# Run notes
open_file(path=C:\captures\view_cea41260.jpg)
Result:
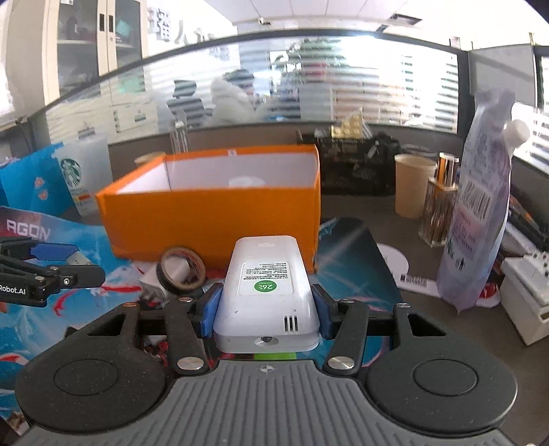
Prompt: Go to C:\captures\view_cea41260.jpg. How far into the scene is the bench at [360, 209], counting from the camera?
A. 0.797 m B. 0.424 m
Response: B.

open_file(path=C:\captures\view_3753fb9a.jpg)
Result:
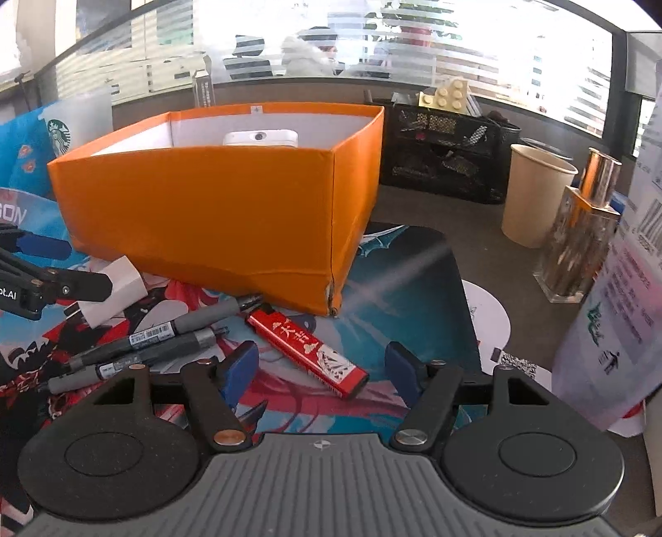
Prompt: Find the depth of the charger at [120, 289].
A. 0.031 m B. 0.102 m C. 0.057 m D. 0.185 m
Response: D.

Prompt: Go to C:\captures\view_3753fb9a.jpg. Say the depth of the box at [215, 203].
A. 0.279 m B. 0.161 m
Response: B.

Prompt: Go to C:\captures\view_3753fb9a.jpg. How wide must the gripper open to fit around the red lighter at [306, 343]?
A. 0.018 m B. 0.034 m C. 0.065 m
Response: A.

